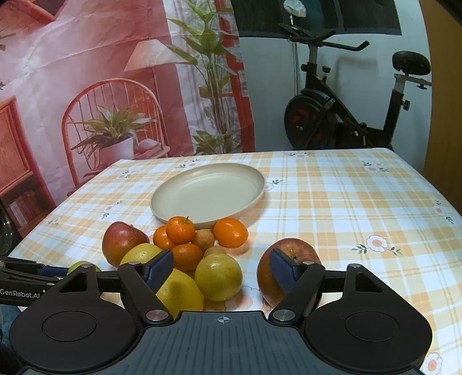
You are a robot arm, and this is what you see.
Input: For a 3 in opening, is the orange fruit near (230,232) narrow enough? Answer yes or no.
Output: yes
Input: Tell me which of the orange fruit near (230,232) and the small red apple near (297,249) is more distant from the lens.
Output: the orange fruit
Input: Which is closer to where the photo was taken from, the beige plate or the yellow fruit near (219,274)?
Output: the yellow fruit
